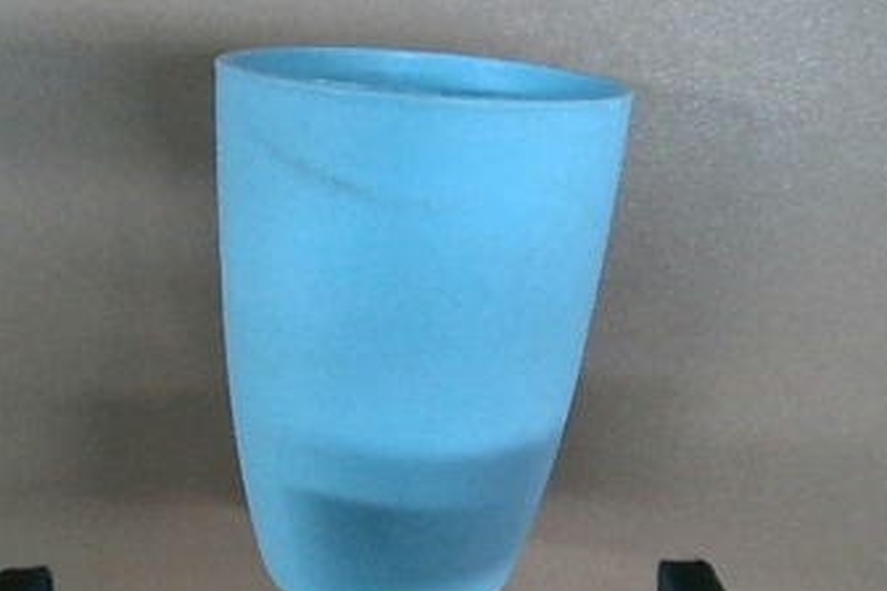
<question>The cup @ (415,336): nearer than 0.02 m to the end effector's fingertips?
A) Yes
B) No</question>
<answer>B</answer>
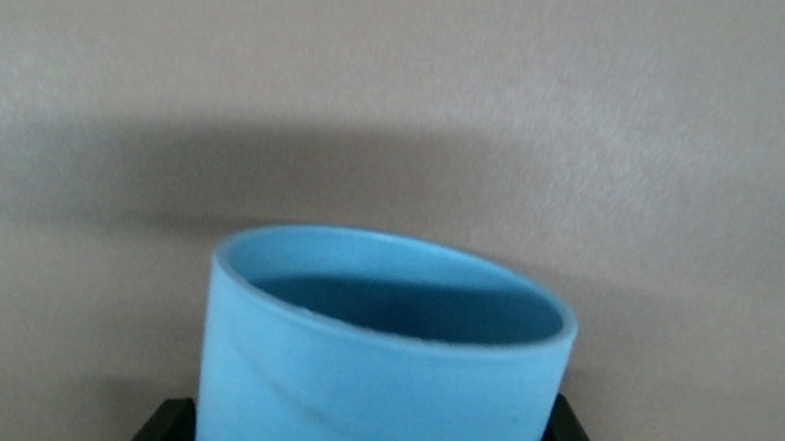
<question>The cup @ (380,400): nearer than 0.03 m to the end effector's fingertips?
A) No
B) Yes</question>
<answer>A</answer>
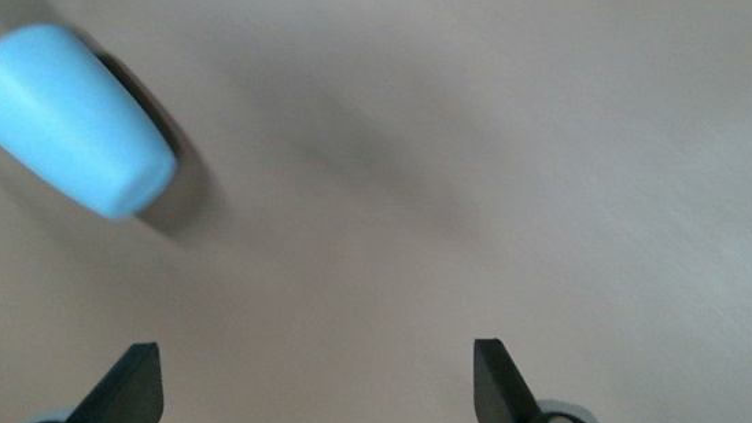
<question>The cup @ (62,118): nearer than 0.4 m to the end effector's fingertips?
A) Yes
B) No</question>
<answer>A</answer>
